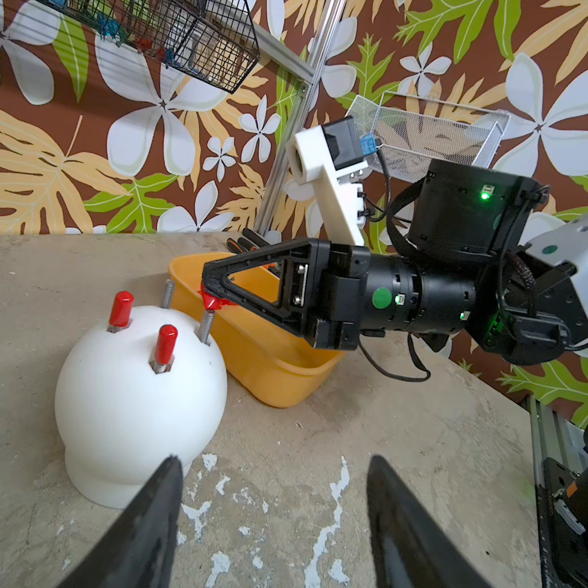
Which way, and how far, should the hand shift sideways to be centered on the yellow tub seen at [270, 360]? (in cm)
The left-right offset of the yellow tub with respect to the end effector is 0.8 cm left.
In the approach direction, what's the distance between the fingertips and the yellow tub? (in cm)
The approach-axis offset between the TCP and the yellow tub is 20.5 cm.
